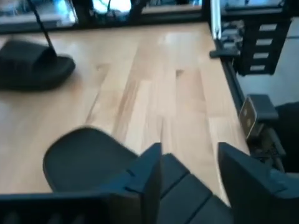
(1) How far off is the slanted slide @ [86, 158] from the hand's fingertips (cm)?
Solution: Approximately 15.9 cm
